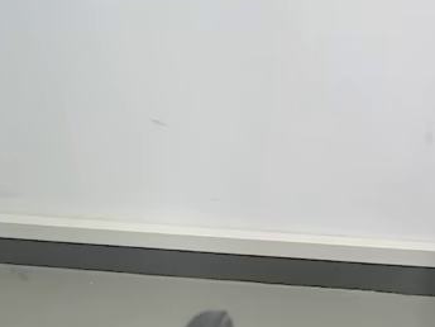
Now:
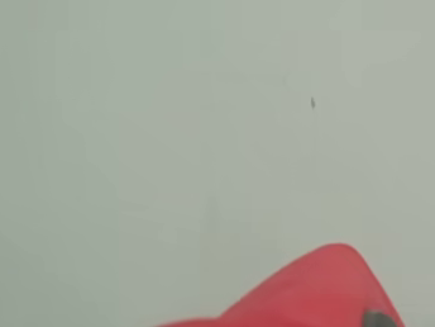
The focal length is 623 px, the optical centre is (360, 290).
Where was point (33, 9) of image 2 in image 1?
out of view
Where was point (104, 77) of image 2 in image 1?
out of view
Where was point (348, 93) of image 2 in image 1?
out of view
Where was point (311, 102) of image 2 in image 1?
out of view
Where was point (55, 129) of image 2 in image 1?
out of view
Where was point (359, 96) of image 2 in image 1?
out of view
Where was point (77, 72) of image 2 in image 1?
out of view
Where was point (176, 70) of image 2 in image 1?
out of view
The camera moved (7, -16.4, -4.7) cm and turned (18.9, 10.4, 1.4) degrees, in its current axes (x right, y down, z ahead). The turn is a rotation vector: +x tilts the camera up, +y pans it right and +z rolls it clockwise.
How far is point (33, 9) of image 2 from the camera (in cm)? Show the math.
In image 1: out of view, so can't triangulate
Depth by eye ~ 49.3 cm
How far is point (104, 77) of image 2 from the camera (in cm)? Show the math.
In image 1: out of view, so can't triangulate
Depth by eye ~ 51.4 cm
